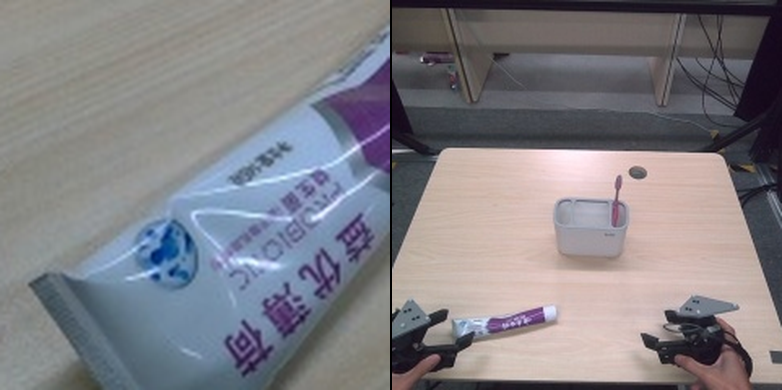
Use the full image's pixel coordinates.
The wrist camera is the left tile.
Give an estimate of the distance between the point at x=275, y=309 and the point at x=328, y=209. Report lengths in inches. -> 0.9 inches
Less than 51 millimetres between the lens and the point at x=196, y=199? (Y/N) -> N
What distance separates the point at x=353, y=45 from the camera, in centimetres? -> 18.9 centimetres
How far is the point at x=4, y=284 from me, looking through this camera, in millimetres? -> 139 millimetres
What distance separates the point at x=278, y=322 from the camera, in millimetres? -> 126 millimetres
